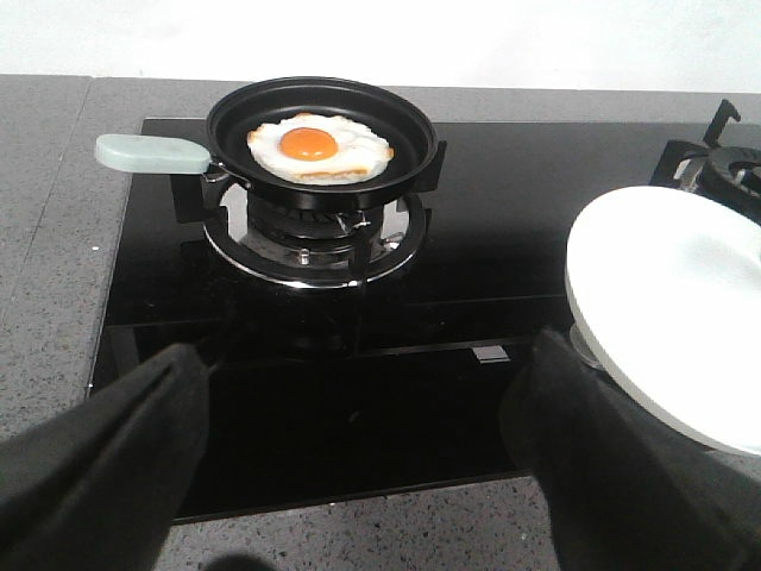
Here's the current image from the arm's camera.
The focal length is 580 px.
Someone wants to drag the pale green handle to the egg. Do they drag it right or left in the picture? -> Right
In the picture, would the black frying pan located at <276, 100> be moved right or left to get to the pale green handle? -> Left
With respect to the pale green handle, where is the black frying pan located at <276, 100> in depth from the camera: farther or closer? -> Farther
